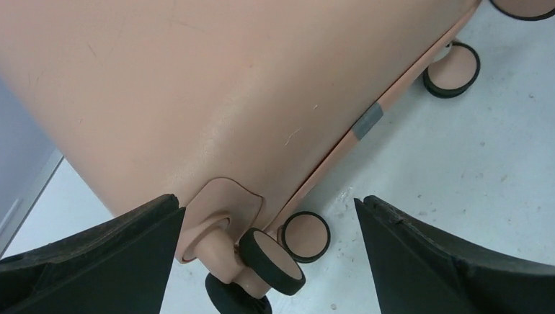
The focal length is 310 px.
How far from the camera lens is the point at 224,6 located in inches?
8.15

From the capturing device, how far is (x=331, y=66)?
0.198m

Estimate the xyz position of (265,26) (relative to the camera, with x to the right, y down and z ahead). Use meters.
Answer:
(-0.007, -0.082, 0.198)

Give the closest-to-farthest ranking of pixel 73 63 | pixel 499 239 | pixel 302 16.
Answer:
pixel 302 16
pixel 73 63
pixel 499 239

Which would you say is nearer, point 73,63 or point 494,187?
point 73,63

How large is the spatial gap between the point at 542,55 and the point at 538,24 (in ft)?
0.127

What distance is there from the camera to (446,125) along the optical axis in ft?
1.216

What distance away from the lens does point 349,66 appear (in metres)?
0.204

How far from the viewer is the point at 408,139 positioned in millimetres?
379

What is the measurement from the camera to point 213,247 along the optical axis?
0.201 metres

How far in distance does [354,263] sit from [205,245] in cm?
23.0

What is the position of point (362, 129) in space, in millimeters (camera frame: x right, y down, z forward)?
(72, -23, 264)

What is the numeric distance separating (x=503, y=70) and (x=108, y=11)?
0.415 meters

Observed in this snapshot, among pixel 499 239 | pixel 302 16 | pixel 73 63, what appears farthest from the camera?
pixel 499 239

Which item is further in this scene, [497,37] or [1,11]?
[497,37]

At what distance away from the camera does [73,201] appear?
1.583ft

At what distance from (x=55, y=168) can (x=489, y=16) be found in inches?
26.34

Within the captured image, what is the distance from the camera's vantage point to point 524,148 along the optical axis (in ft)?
1.138

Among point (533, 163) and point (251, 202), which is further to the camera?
point (533, 163)

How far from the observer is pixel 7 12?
0.250 m

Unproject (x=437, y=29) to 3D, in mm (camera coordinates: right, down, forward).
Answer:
(123, -98, 239)

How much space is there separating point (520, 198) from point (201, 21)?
371 mm

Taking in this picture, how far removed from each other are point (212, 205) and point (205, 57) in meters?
0.096
